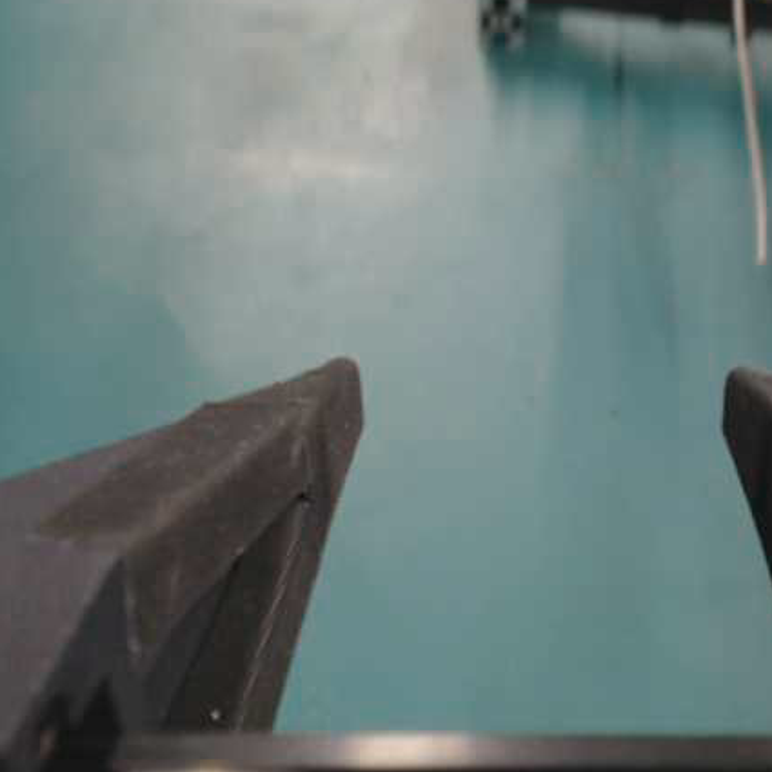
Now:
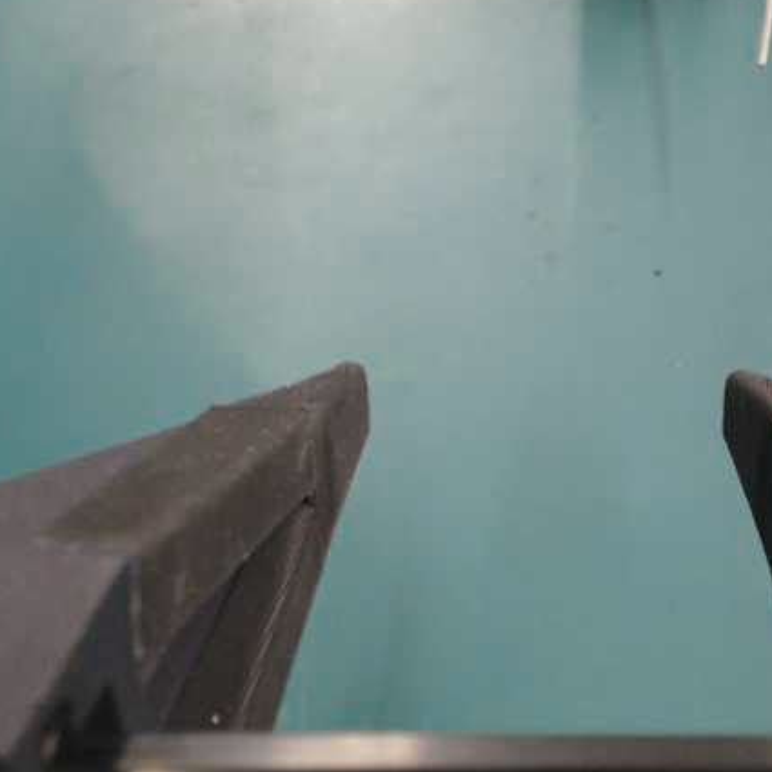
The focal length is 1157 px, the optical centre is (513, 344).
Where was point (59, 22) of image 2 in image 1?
[142, 190]
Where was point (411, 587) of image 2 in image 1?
[418, 648]
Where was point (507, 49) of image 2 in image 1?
[506, 233]
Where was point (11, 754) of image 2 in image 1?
on the gripper
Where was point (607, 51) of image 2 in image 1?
[586, 238]
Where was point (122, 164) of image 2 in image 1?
[192, 306]
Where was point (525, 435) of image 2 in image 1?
[513, 534]
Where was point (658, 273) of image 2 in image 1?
[622, 414]
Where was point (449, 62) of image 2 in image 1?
[459, 240]
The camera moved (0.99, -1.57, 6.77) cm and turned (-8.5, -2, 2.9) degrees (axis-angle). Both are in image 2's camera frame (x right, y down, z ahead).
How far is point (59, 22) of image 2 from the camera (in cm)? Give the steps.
Same point in image 1: (142, 190)
Lens distortion: small
Without the rotation = (142, 190) rotated by (8.5, 2, -2.9) degrees = (164, 32)
Parallax in x = 164 - 59 = 105 px
Pixels from centre = 164 - 513 = -349 px
Depth = (focal length * move right - pixels from centre * move ahead) / parallax = (1157 * 0.99 - (-349) * 6.77) / 105 = (1145.43 - (-2362.73)) / 105 = 3508.16 / 105 = 33.4 cm
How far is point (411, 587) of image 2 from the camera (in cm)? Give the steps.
Same point in image 1: (418, 648)
Lens distortion: small
Without the rotation = (418, 648) rotated by (8.5, 2, -2.9) degrees = (471, 473)
Parallax in y = 473 - 587 = -114 px
Pixels from centre = 473 - 344 = 129 px
Depth = (focal length * move down - pixels from centre * move ahead) / parallax = (1157 * (-1.57) - 129 * 6.77) / (-114) = (-1816.49 - 873.33) / (-114) = -2689.82 / (-114) = 23.6 cm
